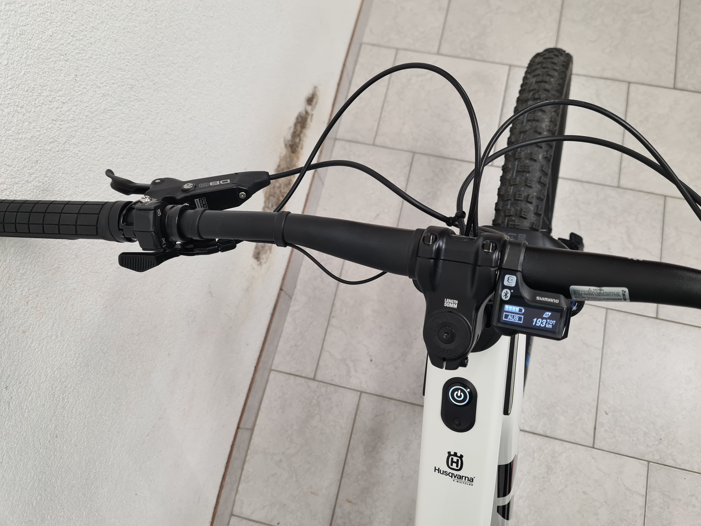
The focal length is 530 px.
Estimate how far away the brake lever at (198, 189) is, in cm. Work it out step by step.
Endpoints: (110, 183), (269, 185)
Real span ≈ 13.6 cm
Span in the image = √((269 - 110)² + (185 - 183)²) = 159 px
Depth = focal length · real span / span in the image = 530 · 13.6 / 159 = 45.3 cm
